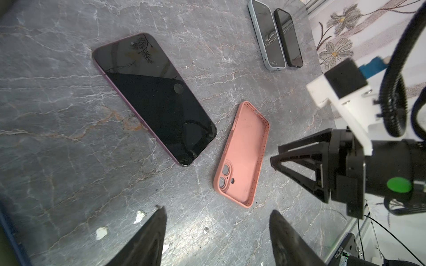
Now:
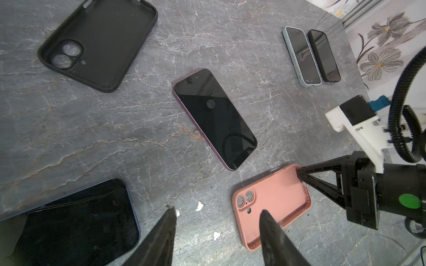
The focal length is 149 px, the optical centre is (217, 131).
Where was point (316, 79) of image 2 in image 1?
[281, 62]
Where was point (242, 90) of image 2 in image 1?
[199, 68]
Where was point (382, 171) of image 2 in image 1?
moved
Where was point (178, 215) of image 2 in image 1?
[104, 234]
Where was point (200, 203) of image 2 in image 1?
[139, 213]
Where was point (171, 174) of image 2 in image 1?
[92, 179]
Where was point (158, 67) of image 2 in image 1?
[67, 22]
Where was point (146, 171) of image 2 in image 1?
[45, 179]
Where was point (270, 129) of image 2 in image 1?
[233, 115]
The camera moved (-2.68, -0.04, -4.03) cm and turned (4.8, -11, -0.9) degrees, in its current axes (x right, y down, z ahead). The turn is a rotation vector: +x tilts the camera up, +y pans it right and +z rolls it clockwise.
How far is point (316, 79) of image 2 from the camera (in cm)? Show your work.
Same point in image 1: (281, 62)
Lens distortion: small, but non-square pixels can throw off triangulation
Depth by eye ≈ 36.7 cm
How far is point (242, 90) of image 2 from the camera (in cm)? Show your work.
Same point in image 1: (199, 68)
Lens distortion: small
With the camera's turn undone = (199, 68) rotated by (-4.8, 11, 0.9) degrees = (229, 82)
Disparity in x = 229 - 242 = -13 px
Pixels from centre = 229 - 217 = 12 px
Depth = (focal length × move right - pixels from centre × move ahead) / disparity = (149 × (-2.68) - 12 × (-4.03)) / (-13) = (-399.32 - (-48.36)) / (-13) = -350.96 / (-13) = 27.0 cm
